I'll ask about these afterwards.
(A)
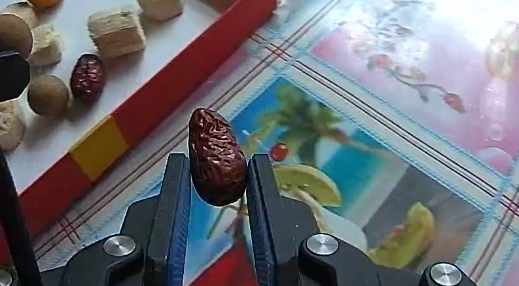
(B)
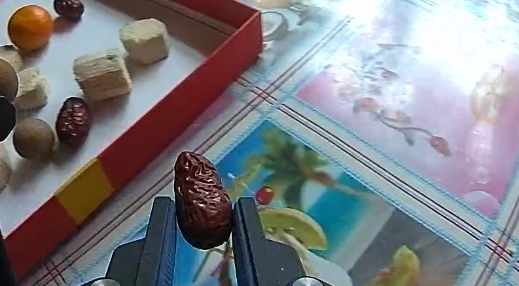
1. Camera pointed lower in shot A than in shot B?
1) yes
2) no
1
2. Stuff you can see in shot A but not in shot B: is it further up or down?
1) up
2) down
2
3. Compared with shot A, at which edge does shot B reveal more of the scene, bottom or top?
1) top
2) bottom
1
